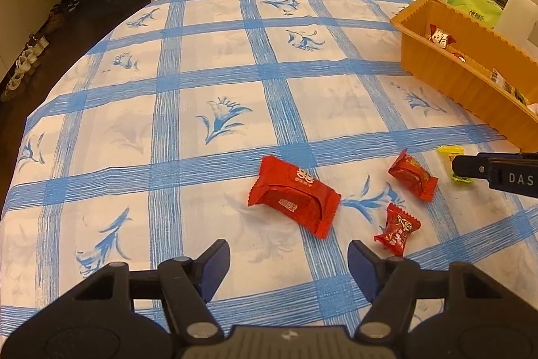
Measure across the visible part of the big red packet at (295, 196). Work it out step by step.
Actual size ≈ 6.4 cm
Edge pixels: (256, 178), (334, 214)
Apparent size = √((334 - 256)² + (214 - 178)²) = 86 px
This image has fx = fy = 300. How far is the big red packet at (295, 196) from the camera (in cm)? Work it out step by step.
Depth = focal length × actual size / apparent size = 300 × 6.4 / 86 = 22.3 cm
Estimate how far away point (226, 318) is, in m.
0.175
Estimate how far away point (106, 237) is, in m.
0.194
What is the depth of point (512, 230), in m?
0.231
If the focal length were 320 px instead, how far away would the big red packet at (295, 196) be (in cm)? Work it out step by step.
Depth = focal length × actual size / apparent size = 320 × 6.4 / 86 = 23.8 cm
